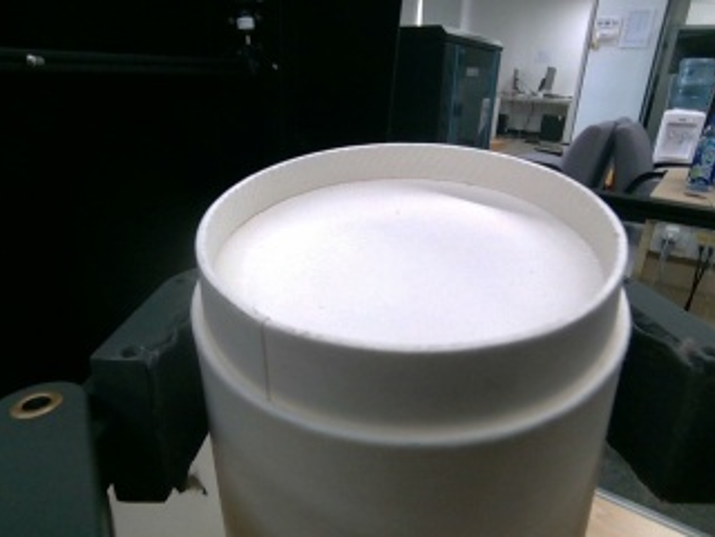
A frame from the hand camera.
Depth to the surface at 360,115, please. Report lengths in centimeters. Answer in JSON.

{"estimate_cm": 128.0}

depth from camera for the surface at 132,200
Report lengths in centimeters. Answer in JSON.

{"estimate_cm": 109.0}

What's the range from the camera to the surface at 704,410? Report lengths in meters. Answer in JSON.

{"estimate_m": 0.068}

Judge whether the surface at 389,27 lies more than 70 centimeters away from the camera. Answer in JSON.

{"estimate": true}

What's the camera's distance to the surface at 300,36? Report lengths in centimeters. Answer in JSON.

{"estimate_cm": 125.0}

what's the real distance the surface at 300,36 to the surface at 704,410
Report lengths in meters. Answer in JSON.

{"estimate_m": 1.348}

